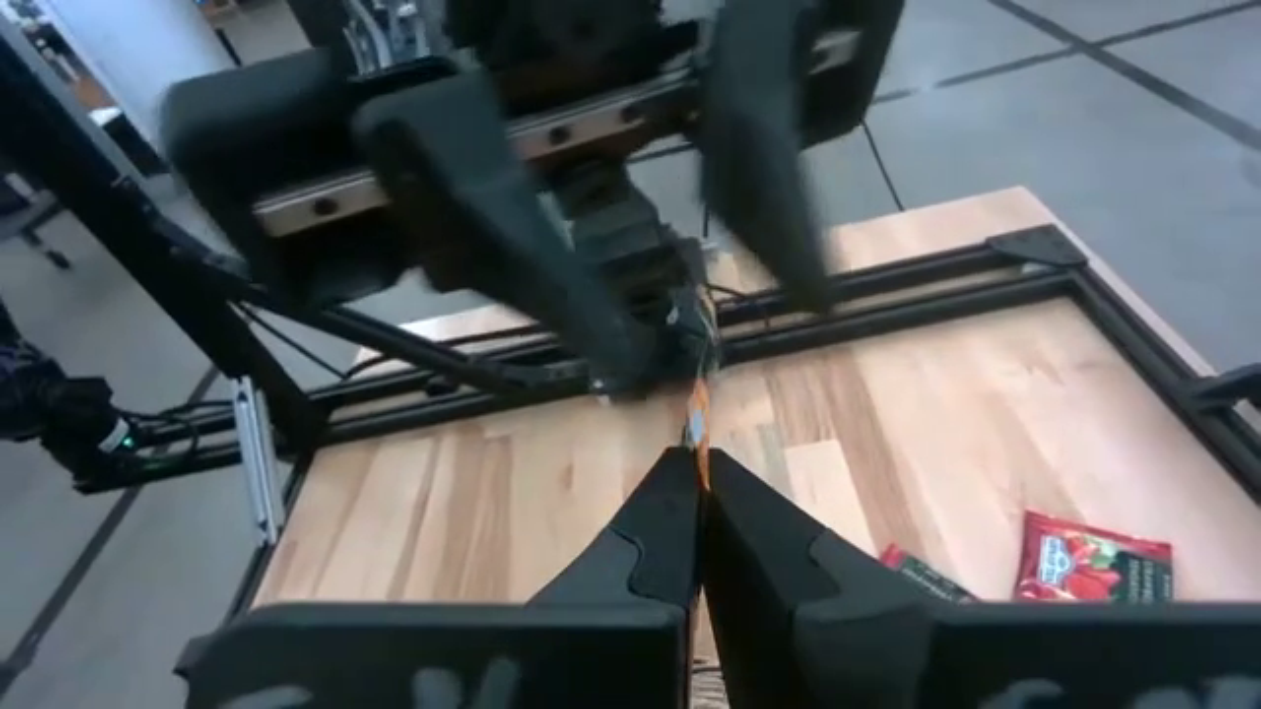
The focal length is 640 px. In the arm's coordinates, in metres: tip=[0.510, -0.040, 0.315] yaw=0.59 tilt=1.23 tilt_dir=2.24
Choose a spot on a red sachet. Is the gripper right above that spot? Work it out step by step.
Red sachet: pixel (1094, 556)
Spot straight below the gripper: below the picture
Error right in the picture ≈ 0.213 m
Error up in the picture ≈ 0.145 m
Picture right, in the arm's axes = (cos(yaw), sin(yaw)) = (cos(0.59), sin(0.59)) = (0.831, 0.556)
Picture up, in the arm's axes = (-sin(yaw), cos(yaw)) = (-0.556, 0.831)
Move = error right × picture right + error up × picture up = 0.213 × (0.831, 0.556) + 0.145 × (-0.556, 0.831) = (0.096, 0.239) m
Goal = tip + move = (0.510, -0.040) + (0.096, 0.239) = (0.606, 0.199) m
Length of the move = √(0.096² + 0.239²) = 0.258 m
Lined up (within 0.02 m)? 0.258 ≥ 0.02, so no
